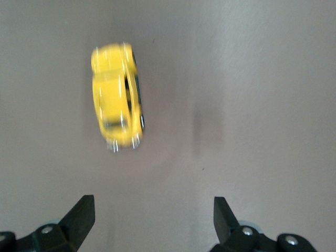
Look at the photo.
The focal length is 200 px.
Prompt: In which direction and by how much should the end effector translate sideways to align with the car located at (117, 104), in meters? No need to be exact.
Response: 0.04 meters to the left

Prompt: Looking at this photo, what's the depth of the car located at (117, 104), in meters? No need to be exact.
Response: approximately 0.19 meters

